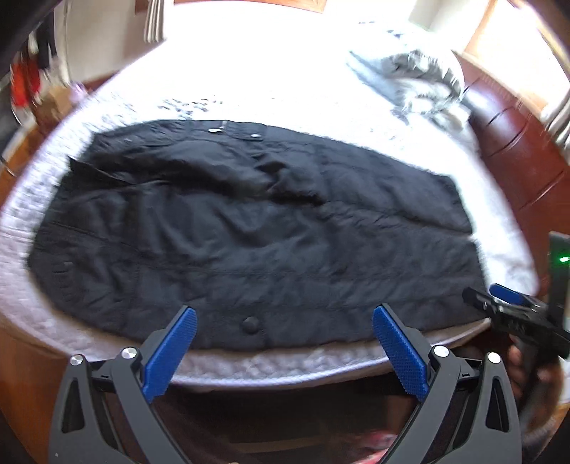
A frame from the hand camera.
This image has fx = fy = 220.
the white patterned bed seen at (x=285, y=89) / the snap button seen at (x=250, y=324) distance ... 0.769 metres
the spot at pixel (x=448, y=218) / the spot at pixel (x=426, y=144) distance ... 0.455 metres
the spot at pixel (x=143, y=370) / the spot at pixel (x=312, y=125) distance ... 0.611 metres
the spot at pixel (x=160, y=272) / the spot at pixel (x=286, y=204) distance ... 0.209 metres
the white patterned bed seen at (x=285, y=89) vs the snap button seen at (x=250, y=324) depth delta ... 0.408 metres
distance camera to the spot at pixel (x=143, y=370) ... 0.060 metres
